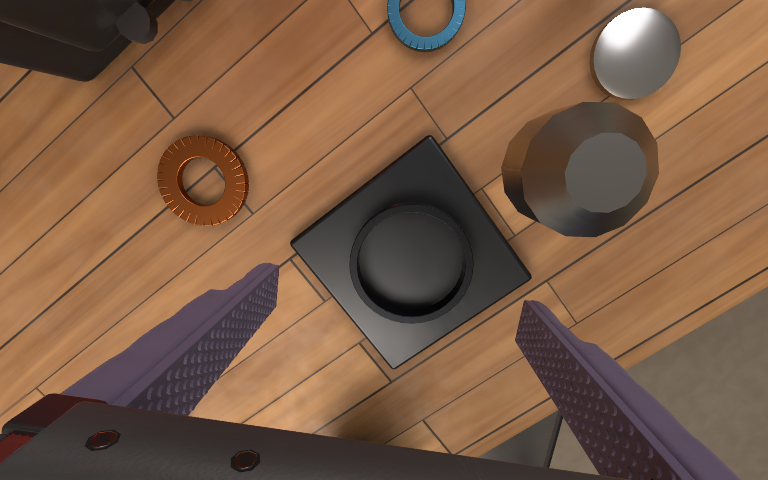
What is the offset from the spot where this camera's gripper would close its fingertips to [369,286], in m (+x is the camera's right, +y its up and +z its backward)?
(-0.023, -0.015, -0.194)

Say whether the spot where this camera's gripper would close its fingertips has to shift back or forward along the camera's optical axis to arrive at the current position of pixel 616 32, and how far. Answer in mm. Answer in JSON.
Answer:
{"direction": "forward", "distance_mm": 137}

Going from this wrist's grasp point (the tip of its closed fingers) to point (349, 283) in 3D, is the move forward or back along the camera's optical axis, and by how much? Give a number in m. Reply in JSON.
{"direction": "forward", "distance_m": 0.194}

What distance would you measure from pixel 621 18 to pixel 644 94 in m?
0.070

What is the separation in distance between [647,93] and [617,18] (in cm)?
7.2

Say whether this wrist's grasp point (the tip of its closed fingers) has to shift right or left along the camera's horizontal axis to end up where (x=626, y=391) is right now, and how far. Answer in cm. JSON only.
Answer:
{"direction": "right", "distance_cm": 7.0}

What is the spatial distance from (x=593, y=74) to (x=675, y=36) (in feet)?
0.235

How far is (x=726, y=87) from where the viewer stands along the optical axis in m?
0.358

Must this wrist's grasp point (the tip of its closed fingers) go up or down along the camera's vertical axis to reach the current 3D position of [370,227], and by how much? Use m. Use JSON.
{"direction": "up", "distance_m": 0.045}

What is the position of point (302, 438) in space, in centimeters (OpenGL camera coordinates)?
(-1.5, -3.6, -7.1)

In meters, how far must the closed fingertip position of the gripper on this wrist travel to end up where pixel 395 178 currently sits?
0.193

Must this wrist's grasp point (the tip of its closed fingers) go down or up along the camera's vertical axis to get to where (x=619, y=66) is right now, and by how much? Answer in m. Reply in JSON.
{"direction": "up", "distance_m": 0.190}

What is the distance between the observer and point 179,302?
427mm

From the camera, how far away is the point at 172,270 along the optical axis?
16.49 inches

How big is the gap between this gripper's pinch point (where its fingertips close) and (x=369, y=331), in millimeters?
216

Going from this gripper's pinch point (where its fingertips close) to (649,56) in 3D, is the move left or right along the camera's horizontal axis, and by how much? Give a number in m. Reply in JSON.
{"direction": "right", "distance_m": 0.230}

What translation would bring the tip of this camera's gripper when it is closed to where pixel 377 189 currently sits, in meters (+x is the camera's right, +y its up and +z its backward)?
(-0.014, 0.083, -0.172)

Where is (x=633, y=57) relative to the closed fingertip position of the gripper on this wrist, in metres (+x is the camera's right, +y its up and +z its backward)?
(0.216, 0.197, -0.141)

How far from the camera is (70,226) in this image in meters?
0.413

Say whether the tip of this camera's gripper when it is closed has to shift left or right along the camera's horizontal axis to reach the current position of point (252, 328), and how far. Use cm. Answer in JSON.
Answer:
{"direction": "left", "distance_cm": 6.6}
